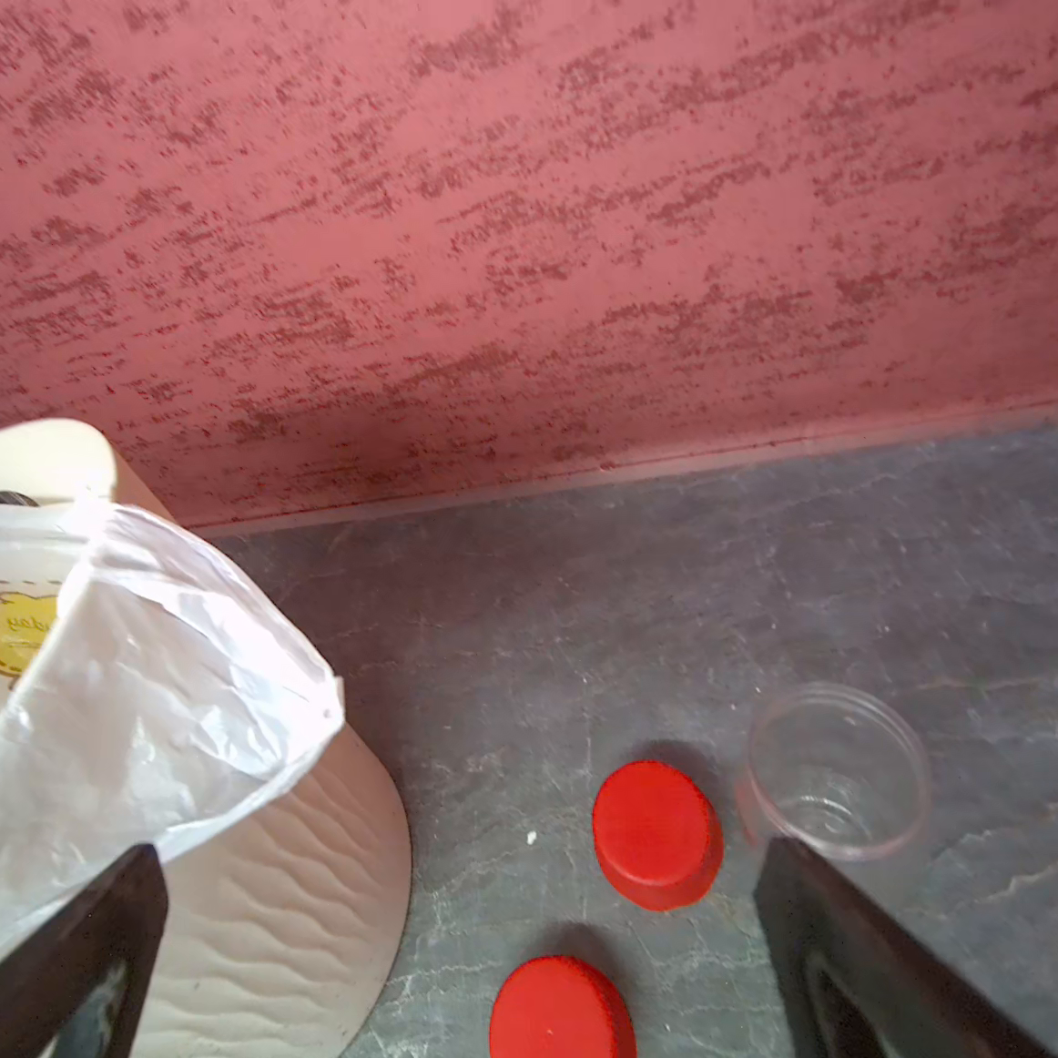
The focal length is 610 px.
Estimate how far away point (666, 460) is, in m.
0.538
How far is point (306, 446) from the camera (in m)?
0.627
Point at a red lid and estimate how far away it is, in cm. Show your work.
Location: (657, 829)
Edges: (598, 859), (713, 811)
Span in the image = sqrt((713 - 598)^2 + (859 - 811)^2) = 125 px
Physical span: about 6.7 cm
Depth = focal length * physical span / span in the image = 610 * 6.7 / 125 = 32.7 cm
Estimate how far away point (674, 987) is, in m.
0.319
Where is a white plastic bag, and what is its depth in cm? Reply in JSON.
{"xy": [171, 711], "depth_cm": 19.4}
